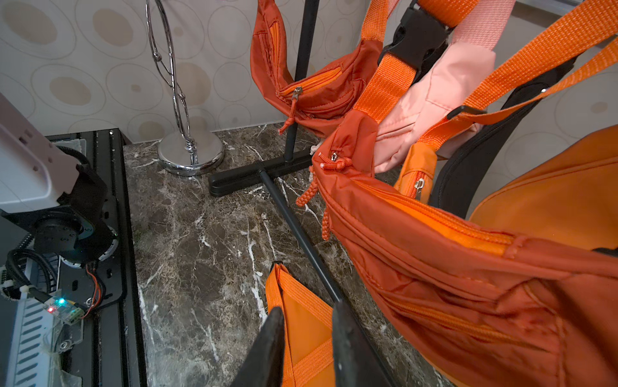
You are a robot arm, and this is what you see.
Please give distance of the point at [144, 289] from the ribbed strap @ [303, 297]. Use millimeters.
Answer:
257 mm or so.
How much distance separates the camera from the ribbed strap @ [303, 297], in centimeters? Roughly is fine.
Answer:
Around 36 cm.
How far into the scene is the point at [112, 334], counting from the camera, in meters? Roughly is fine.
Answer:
That's 0.30 m.
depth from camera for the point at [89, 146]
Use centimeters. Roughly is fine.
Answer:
The point at [89, 146] sits about 49 cm away.
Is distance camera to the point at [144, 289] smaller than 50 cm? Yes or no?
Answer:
yes
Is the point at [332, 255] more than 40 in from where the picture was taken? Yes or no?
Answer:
no
